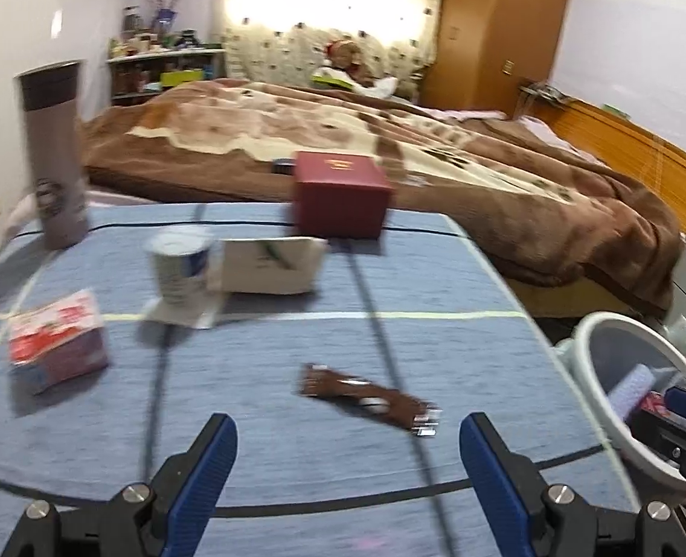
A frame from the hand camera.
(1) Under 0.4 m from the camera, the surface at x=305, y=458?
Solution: yes
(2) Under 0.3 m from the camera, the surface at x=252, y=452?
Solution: yes
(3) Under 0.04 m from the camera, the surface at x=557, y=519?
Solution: no
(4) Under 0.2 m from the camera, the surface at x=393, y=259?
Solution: no
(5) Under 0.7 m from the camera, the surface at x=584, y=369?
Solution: yes
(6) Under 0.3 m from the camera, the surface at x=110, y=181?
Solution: no
